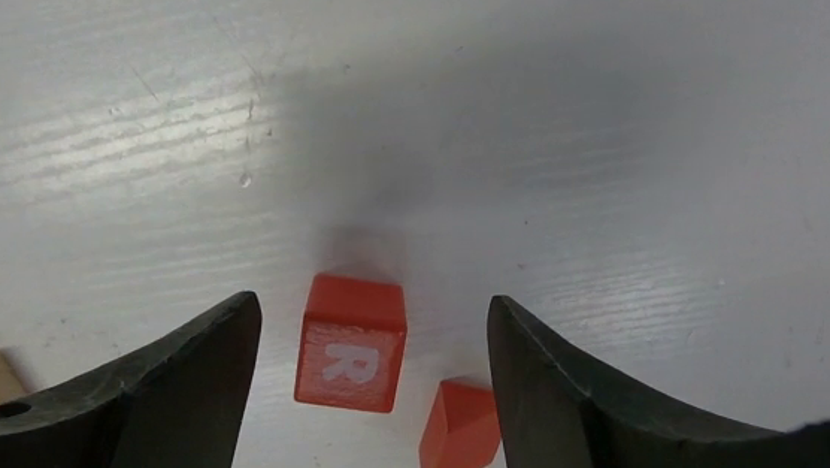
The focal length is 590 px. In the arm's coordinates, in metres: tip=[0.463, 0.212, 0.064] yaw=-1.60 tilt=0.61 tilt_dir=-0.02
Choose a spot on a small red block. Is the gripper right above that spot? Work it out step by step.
Small red block: at (356, 319)
Going straight down, the gripper lands at: (378, 258)
Offset right in the image ≈ -0.005 m
Offset up in the image ≈ -0.009 m
Image right, in the arm's axes = (cos(yaw), sin(yaw)) = (cos(-1.60), sin(-1.60)) = (-0.029, -1.000)
Image up, in the arm's axes = (-sin(yaw), cos(yaw)) = (1.000, -0.029)
Move = offset right × image right + offset up × image up = -0.005 × (-0.029, -1.000) + (-0.009) × (1.000, -0.029) = (-0.009, 0.005) m
Target = tip + move = (0.463, 0.212) + (-0.009, 0.005) = (0.454, 0.217) m
Length of the move = √((-0.009)² + 0.005²) = 0.010 m
Lined up (within 0.02 m)? 0.010 < 0.02, so yes
